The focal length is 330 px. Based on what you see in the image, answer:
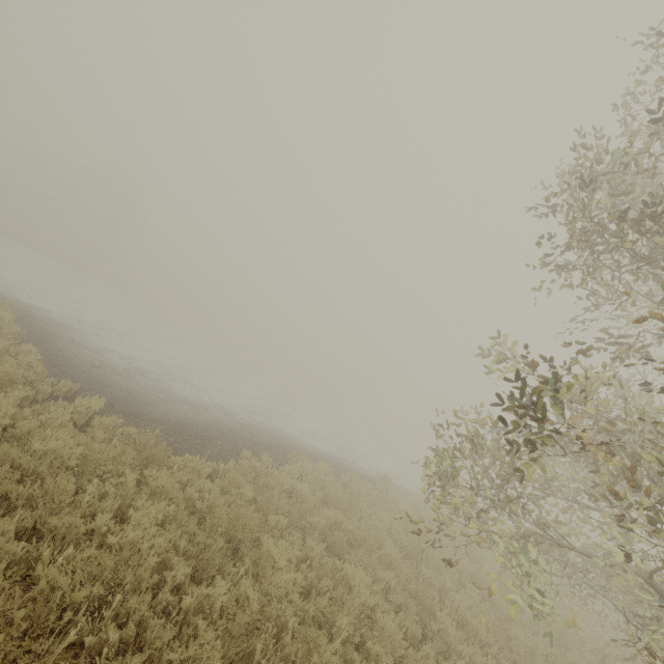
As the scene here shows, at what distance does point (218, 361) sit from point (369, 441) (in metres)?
15.1

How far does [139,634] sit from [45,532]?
1.76 m

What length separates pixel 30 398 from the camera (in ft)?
23.4

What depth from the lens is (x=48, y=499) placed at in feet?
14.7

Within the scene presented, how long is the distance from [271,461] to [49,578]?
7.28 metres

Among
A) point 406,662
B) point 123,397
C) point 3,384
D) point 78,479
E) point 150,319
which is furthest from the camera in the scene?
point 150,319

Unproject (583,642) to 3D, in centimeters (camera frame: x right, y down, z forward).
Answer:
(703, 869, 928)

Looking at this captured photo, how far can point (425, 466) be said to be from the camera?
7.00 metres

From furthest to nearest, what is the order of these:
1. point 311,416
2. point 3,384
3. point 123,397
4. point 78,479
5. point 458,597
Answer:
point 311,416 > point 123,397 > point 458,597 > point 3,384 > point 78,479

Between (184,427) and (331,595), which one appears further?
(184,427)

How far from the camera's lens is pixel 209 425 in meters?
11.7

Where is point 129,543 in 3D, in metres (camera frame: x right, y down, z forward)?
(-2.62, 2.73, 4.29)

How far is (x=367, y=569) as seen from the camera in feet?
23.3

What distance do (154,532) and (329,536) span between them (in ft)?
13.9

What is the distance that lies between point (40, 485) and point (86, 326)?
14.3 meters

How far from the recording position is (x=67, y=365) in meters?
10.5

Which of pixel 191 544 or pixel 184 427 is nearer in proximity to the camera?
pixel 191 544

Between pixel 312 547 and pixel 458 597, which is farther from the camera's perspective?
pixel 458 597

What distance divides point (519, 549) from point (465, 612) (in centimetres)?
274

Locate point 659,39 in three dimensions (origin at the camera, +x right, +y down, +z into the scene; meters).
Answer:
(5.03, -4.49, 5.10)

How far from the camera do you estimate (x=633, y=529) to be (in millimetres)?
4000

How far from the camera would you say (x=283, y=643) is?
14.3ft
